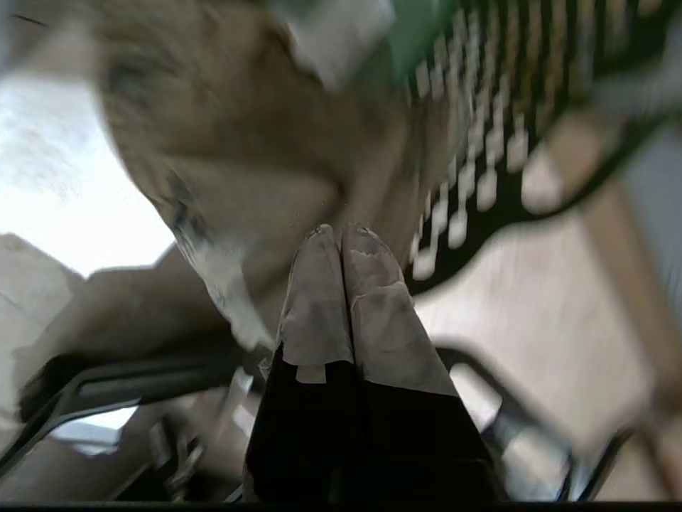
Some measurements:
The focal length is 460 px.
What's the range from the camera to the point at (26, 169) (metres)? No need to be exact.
0.54
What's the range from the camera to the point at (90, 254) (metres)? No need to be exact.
0.60
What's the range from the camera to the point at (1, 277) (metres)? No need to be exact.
0.57
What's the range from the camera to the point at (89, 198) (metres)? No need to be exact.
0.57
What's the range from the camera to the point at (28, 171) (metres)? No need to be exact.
0.54
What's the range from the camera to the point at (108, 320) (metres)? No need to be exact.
0.63
